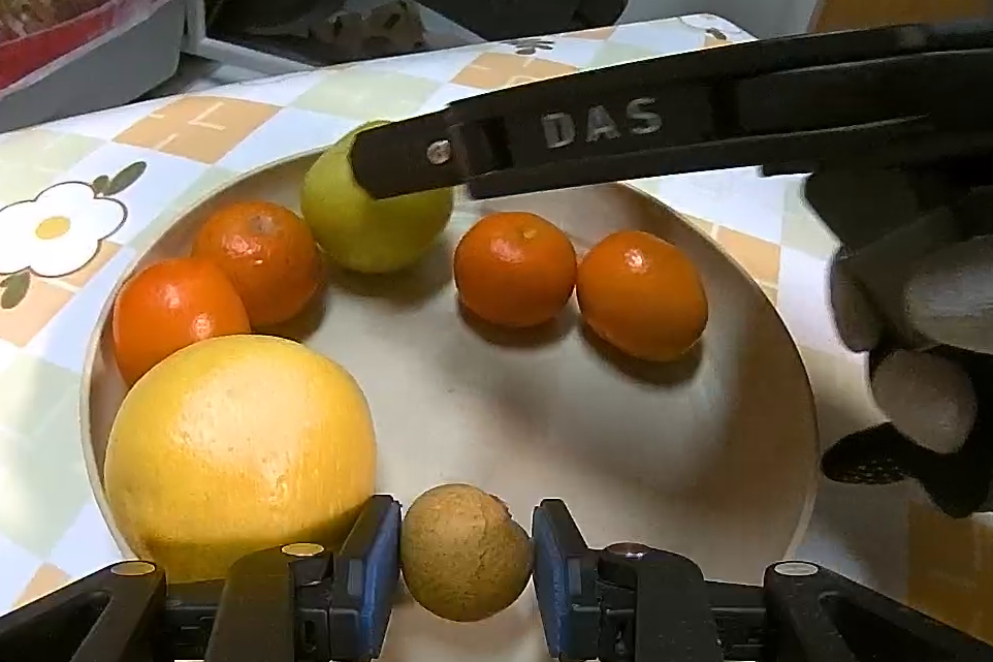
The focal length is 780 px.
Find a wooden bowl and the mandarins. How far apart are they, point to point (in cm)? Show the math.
Wooden bowl: pixel (736, 380), depth ≈ 22.6 cm
Mandarins: pixel (516, 269), depth ≈ 22.6 cm
Gap across the image ≈ 7.6 cm
Depth gap = 22.6 - 22.6 = 0.0 cm
Distance = √(gap across the image² + depth gap²) = √(7.6² + 0.0²) = 7.6 cm
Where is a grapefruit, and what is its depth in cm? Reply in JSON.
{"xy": [241, 437], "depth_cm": 14.2}
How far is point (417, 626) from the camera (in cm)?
16.9
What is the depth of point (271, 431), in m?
0.145
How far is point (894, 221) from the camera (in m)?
0.148
